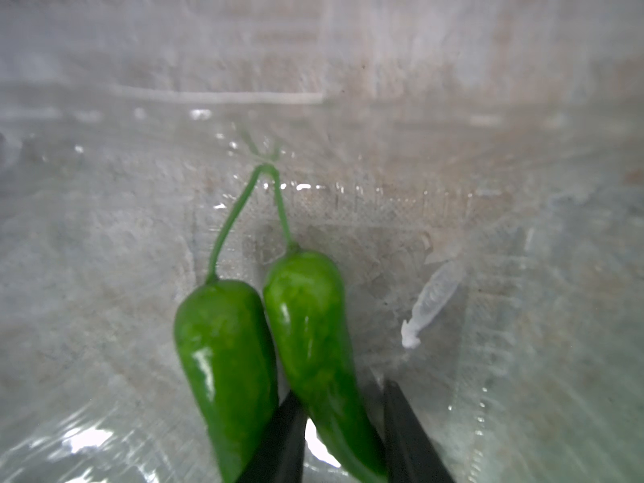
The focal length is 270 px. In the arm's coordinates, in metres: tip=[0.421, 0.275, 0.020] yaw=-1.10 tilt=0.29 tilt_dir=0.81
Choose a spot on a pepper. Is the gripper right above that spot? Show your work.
Pepper: pixel (223, 341)
Where the gripper would land: (354, 396)
Gap right in the image: about -0.033 m
Gap up in the image: about 0.029 m
Image right, in the arm's axes = (cos(yaw), sin(yaw)) = (cos(-1.10), sin(-1.10)) = (0.454, -0.891)
Image up, in the arm's axes = (-sin(yaw), cos(yaw)) = (0.891, 0.454)
Move = gap right * image right + gap up * image up = -0.033 * (0.454, -0.891) + 0.029 * (0.891, 0.454) = (0.011, 0.043) m
Target = tip + move = (0.421, 0.275) + (0.011, 0.043) = (0.432, 0.318) m
Length of the move = sqrt(0.011^2 + 0.043^2) = 0.044 m
Lined up (within 0.02 m)? 0.044 >= 0.02, so no
